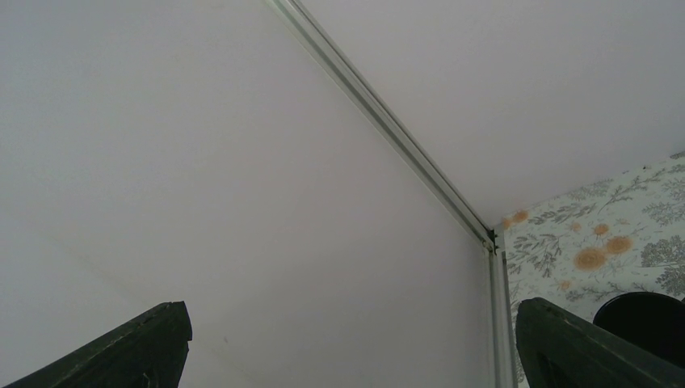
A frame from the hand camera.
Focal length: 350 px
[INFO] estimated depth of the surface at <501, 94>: 21 inches.
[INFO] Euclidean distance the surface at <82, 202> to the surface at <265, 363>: 7 inches.
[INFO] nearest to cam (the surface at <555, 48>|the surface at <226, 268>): The surface at <226, 268>.
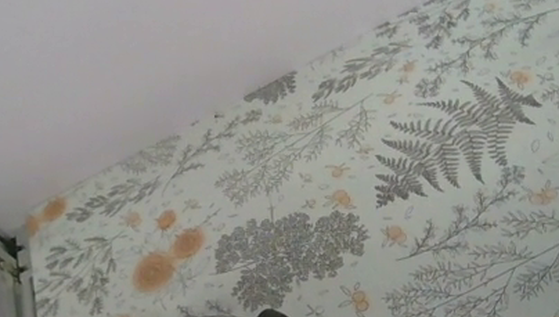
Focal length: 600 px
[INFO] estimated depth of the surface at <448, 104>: 21 inches.
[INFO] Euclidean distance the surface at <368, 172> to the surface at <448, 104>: 4 inches.
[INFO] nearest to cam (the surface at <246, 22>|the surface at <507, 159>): The surface at <507, 159>.
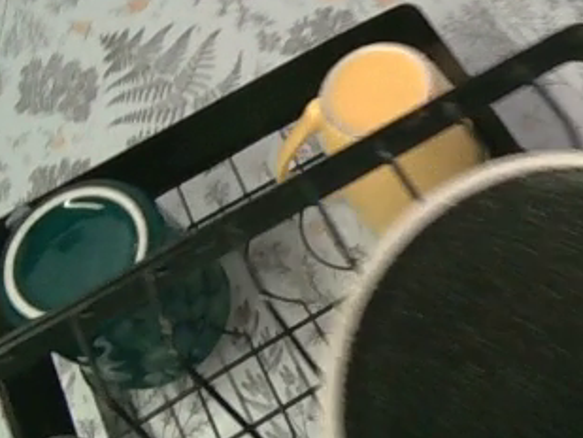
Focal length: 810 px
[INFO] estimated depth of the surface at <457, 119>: 9 inches.
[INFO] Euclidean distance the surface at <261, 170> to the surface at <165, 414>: 6 inches.
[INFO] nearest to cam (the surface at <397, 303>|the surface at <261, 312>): The surface at <397, 303>.
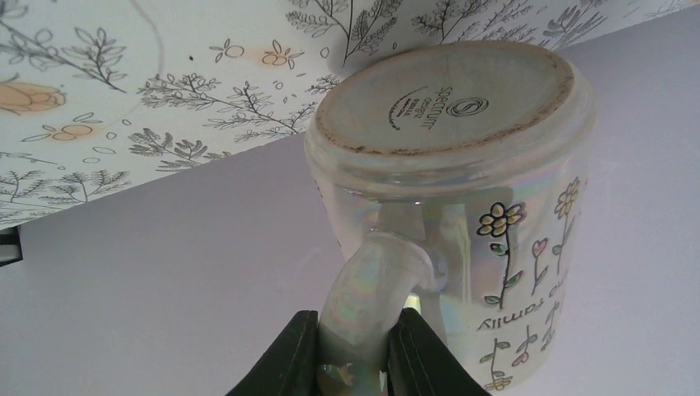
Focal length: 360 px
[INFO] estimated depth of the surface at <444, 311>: 4 inches.
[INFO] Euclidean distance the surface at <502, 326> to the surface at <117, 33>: 5 inches.
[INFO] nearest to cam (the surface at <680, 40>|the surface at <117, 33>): The surface at <117, 33>.
